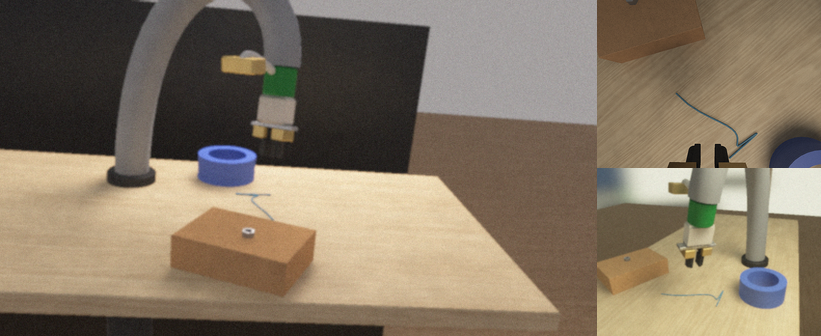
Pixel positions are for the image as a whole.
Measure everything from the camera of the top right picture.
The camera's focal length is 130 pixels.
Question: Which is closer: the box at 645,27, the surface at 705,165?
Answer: The box at 645,27

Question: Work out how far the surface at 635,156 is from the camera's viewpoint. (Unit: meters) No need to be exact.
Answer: 0.25 m

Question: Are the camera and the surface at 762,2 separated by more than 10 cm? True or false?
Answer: True

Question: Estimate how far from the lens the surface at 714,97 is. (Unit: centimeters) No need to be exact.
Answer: 24 cm

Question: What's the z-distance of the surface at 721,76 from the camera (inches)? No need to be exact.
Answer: 9 in

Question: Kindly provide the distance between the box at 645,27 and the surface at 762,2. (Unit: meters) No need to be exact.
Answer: 0.20 m

